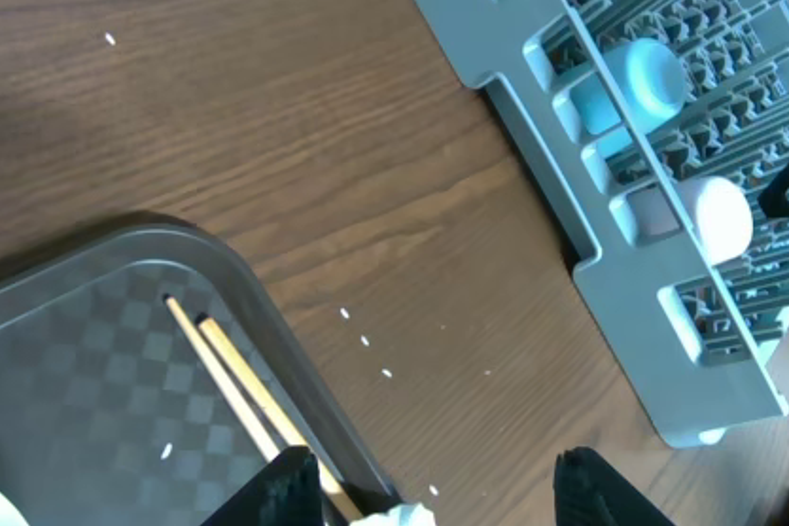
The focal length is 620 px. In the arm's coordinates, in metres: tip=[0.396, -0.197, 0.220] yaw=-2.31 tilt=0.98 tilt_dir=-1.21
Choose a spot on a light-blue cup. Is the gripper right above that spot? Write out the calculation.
Light-blue cup: at (642, 63)
Going straight down, the gripper lands at: (149, 490)
Gap right in the picture ≈ 0.234 m
Gap up in the picture ≈ 0.267 m
Picture right, in the arm's axes = (cos(yaw), sin(yaw)) = (cos(-2.31), sin(-2.31)) = (-0.674, -0.739)
Picture up, in the arm's axes = (-sin(yaw), cos(yaw)) = (0.739, -0.674)
Move = gap right · picture right + gap up · picture up = 0.234 · (-0.674, -0.739) + 0.267 · (0.739, -0.674) = (0.040, -0.353) m
New position = tip + move = (0.396, -0.197) + (0.040, -0.353) = (0.436, -0.550) m
Length of the move = √(0.040² + (-0.353)²) = 0.355 m
Lined up (within 0.02 m)? 0.355 ≥ 0.02, so no
